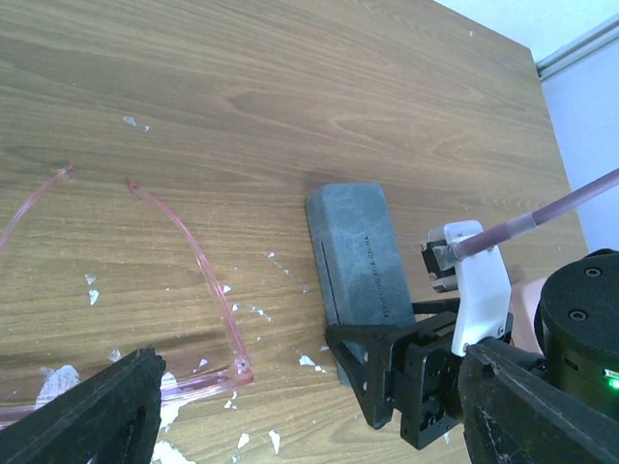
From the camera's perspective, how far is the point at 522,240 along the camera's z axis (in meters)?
0.492

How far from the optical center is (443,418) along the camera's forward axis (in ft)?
0.754

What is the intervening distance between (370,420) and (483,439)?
0.568ft

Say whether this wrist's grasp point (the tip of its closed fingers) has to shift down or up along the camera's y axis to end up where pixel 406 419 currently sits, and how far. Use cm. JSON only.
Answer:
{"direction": "down", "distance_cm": 7.4}

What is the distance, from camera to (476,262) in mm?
221

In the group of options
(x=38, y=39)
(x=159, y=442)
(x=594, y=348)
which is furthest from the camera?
(x=38, y=39)

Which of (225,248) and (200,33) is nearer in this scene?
(225,248)

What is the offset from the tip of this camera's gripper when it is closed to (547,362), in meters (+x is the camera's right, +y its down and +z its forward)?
(0.099, 0.019, 0.061)

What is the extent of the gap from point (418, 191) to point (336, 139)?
11.1 centimetres

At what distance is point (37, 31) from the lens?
0.820 ft

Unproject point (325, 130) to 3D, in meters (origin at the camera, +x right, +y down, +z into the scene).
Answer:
(0.016, -0.101, 0.360)

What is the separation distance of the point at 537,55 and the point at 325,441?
0.740 m

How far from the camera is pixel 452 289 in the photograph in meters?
0.227

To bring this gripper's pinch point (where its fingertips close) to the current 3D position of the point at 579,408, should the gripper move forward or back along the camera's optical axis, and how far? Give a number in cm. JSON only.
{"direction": "back", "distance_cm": 3.4}

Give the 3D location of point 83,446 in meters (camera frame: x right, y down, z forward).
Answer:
(-0.039, 0.036, 0.064)

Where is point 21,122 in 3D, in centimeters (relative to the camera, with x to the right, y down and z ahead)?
(-17.7, -7.0, 23.2)

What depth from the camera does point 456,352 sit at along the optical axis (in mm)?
220

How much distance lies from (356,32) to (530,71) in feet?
1.287

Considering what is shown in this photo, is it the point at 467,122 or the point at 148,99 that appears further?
the point at 467,122

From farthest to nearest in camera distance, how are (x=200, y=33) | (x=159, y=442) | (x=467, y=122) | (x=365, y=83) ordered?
(x=467, y=122) > (x=365, y=83) > (x=200, y=33) > (x=159, y=442)

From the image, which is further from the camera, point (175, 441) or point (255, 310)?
point (255, 310)

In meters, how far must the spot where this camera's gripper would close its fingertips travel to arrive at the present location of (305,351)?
0.205

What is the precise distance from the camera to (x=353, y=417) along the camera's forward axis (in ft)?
0.985

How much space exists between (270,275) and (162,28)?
214 millimetres

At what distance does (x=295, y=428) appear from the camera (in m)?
0.274

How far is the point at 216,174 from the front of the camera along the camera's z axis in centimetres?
29.1
